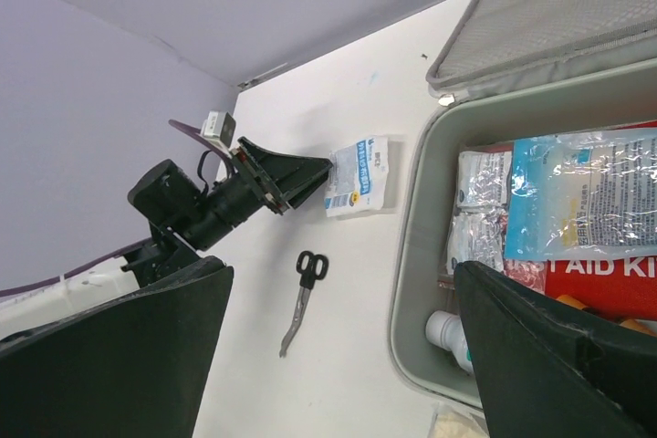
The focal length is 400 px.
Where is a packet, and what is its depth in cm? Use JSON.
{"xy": [355, 192], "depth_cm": 48.0}
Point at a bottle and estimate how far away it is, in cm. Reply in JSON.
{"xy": [443, 324], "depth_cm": 31.6}
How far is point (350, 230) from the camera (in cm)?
49.1
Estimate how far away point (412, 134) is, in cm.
45.6
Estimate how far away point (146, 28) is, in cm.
74.7
